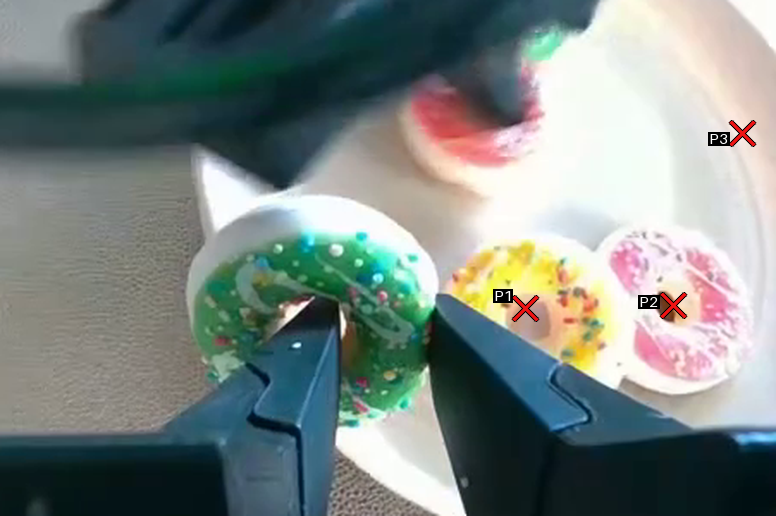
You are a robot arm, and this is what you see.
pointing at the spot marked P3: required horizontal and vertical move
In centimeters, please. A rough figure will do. right by 13, up by 2
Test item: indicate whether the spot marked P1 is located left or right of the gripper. right
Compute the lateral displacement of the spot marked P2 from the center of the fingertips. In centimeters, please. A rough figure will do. right by 9
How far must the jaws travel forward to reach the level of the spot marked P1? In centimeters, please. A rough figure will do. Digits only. 4
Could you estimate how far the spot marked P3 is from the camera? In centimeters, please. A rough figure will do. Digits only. 19
